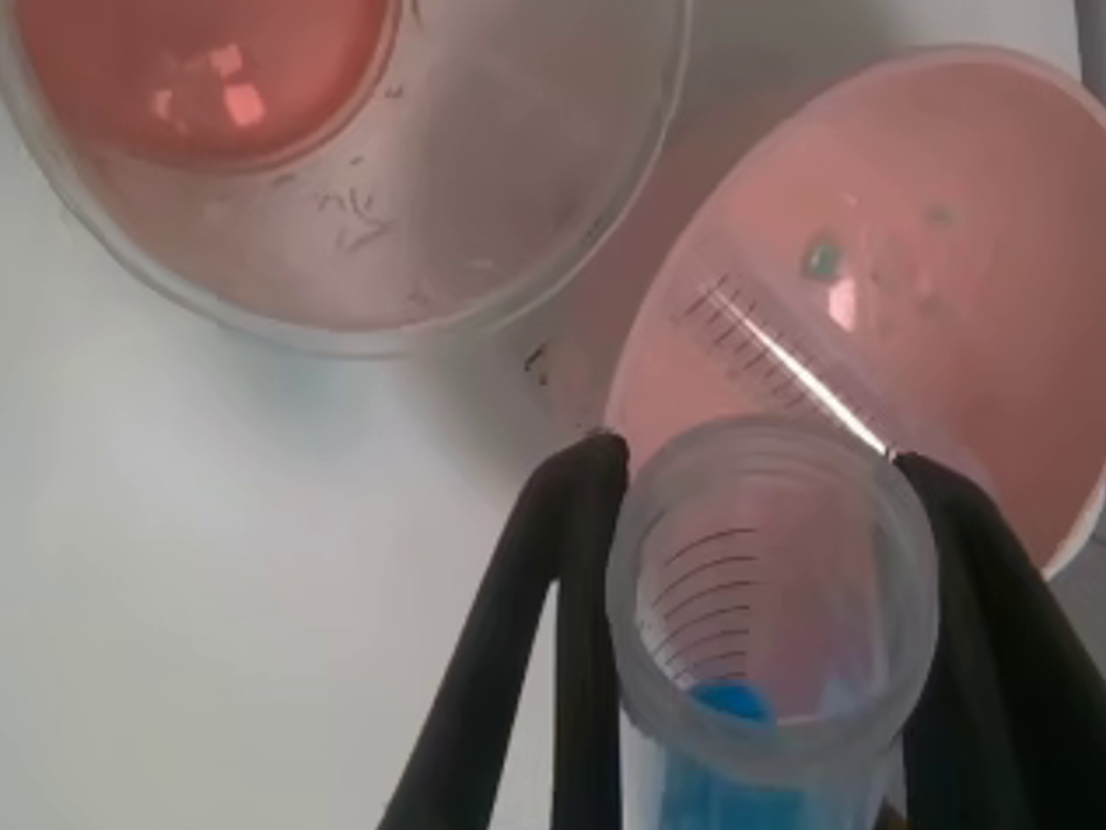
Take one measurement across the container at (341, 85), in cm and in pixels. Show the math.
True size: about 13.3 cm
Edges: (19, 124), (666, 124)
Apparent size = 666 - 19 = 647 px
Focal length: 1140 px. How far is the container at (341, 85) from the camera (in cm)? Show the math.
Distance from the camera = focal length * true size / apparent size = 1140 * 13.3 / 647 = 23.4 cm
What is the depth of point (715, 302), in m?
0.28
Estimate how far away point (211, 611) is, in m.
0.26
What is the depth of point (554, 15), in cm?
24.0
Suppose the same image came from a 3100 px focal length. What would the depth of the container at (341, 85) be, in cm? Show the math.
Distance from the camera = focal length * true size / apparent size = 3100 * 13.3 / 647 = 63.7 cm
